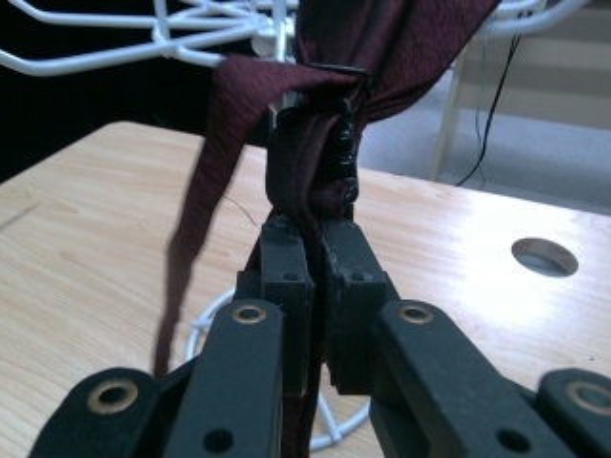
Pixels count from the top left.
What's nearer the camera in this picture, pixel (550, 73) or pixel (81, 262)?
pixel (81, 262)
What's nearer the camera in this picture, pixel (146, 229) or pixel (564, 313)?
pixel (564, 313)
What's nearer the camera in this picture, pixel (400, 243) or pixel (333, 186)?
pixel (333, 186)
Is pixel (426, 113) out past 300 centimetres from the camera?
No.
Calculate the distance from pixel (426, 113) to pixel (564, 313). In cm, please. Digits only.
211.8
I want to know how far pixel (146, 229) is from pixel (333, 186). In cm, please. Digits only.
31.8
